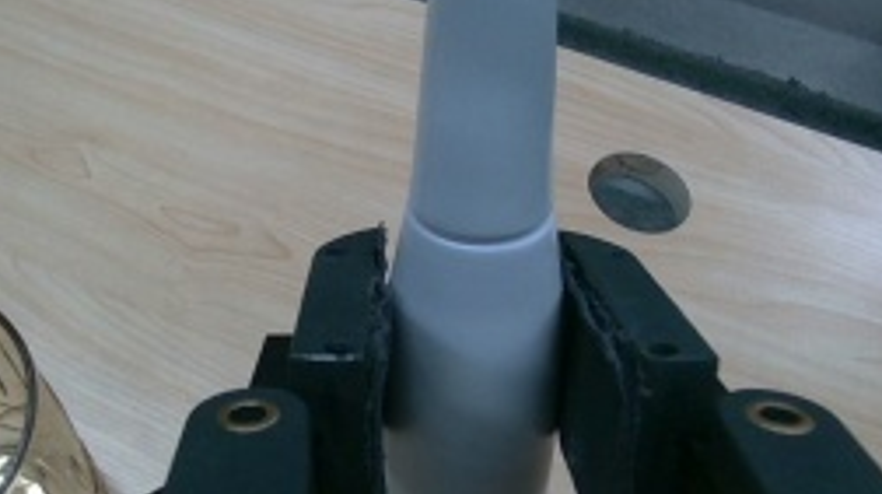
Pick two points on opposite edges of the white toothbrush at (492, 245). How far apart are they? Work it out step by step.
Real size ≈ 1.8 cm
Endpoints: (397, 243), (558, 247)
Size in the image = √((558 - 397)² + (247 - 243)²) = 161 px
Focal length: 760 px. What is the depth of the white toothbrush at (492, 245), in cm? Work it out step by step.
Distance = focal length × real size / size in the image = 760 × 1.8 / 161 = 8.5 cm
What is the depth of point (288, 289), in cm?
31.4
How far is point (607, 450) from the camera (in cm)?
7.8
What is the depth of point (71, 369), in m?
0.29
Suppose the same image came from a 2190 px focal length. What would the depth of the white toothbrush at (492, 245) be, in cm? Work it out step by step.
Distance = focal length × real size / size in the image = 2190 × 1.8 / 161 = 24.5 cm
